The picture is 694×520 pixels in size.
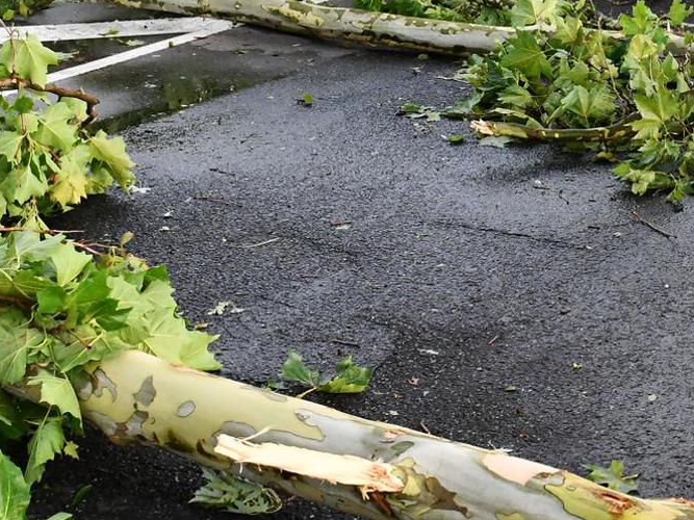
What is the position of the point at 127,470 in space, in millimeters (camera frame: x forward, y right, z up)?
(3769, -537, -519)

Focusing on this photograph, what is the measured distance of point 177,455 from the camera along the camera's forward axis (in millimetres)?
3708

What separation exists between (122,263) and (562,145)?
300cm

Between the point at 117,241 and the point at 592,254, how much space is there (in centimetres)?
173

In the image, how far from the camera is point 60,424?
365cm

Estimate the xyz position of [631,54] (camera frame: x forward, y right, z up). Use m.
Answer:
(5.67, 1.11, 0.81)

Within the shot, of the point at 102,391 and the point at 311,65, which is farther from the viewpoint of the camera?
the point at 311,65

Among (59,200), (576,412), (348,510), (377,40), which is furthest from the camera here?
(377,40)

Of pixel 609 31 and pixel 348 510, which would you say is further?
pixel 609 31

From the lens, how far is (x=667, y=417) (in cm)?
387

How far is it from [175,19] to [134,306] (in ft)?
21.5

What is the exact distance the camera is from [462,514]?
297 cm

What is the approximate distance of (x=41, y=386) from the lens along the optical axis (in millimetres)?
3525

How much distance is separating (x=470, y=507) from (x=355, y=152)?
373 cm

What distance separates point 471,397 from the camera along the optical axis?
4.06 meters

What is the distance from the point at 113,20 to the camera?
9.99 meters

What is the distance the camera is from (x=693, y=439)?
12.3 ft

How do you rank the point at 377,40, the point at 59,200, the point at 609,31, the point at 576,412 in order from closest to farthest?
the point at 576,412, the point at 59,200, the point at 609,31, the point at 377,40

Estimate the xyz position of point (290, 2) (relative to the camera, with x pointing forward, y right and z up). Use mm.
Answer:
(8494, -324, 1486)

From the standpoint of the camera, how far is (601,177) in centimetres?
605

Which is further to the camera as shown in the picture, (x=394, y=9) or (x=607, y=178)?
(x=394, y=9)

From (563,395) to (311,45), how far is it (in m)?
5.28

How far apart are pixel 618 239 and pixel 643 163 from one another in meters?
0.82
